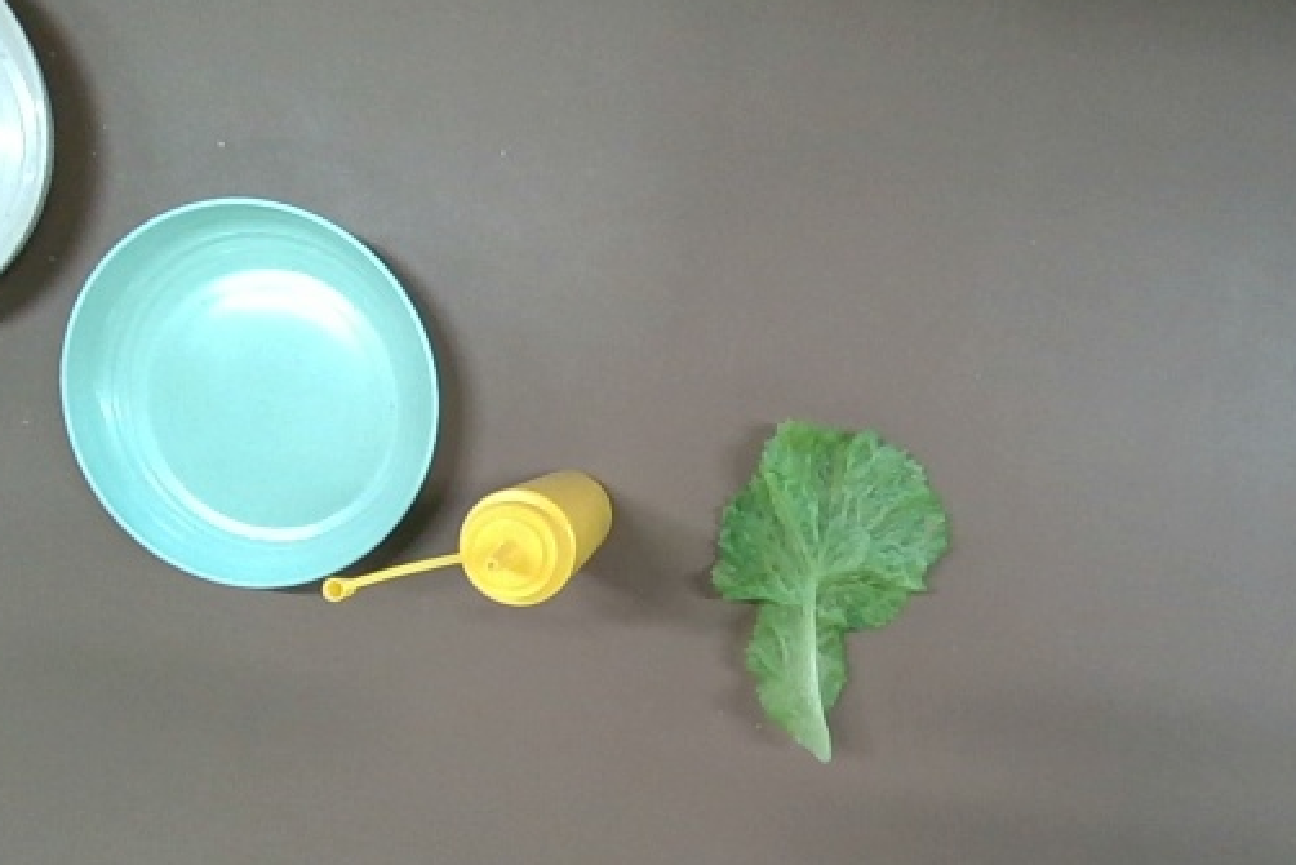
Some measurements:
Nudge the yellow squeeze bottle at (538, 540) a little leftward in the picture: are the green lettuce leaf at (827, 556) and the yellow squeeze bottle at (538, 540) then closer together or further apart? Answer: Further apart.
Would choosing the yellow squeeze bottle at (538, 540) be an error if the request was for whichever of the yellow squeeze bottle at (538, 540) and the green lettuce leaf at (827, 556) is further left in the image? Answer: No.
Cutting the print down the middle and keeping only the left piece, would you still have most of the mint-green plate at (251, 393)? Answer: Yes.
